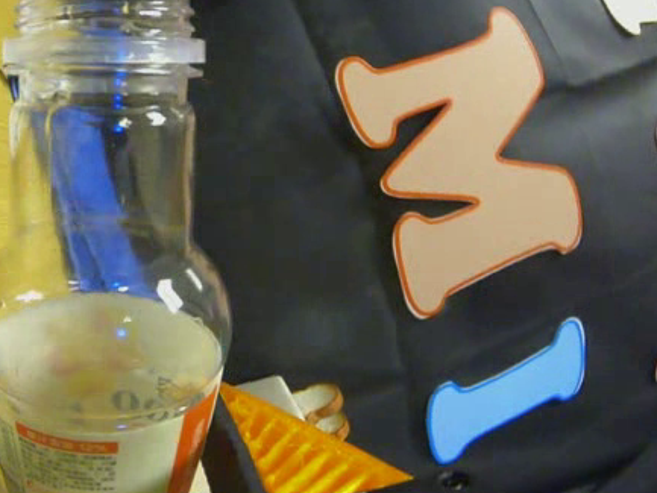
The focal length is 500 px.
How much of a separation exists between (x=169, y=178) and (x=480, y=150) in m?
0.603

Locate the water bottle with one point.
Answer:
[102, 331]

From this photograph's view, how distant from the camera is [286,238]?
592 mm

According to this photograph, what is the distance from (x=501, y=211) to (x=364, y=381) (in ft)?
0.992

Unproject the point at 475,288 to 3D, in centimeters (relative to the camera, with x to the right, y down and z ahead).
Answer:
(20.8, 6.8, 64.4)

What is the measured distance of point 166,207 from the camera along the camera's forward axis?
0.297 ft

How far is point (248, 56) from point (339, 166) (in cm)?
19.3

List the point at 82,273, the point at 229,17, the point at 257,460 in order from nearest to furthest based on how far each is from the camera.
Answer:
the point at 82,273, the point at 257,460, the point at 229,17

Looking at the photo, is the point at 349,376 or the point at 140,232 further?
the point at 349,376

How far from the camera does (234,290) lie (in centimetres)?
58.8

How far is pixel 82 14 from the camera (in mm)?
69

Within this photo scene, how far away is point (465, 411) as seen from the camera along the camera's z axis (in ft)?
2.158

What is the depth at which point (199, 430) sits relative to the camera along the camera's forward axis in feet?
0.352

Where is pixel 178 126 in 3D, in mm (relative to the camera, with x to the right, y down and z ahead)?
(-28, -26, 87)

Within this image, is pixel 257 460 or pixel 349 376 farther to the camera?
pixel 349 376

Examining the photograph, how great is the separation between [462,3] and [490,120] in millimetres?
192

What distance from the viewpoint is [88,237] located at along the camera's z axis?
8.2 cm

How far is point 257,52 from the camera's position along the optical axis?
0.569 metres
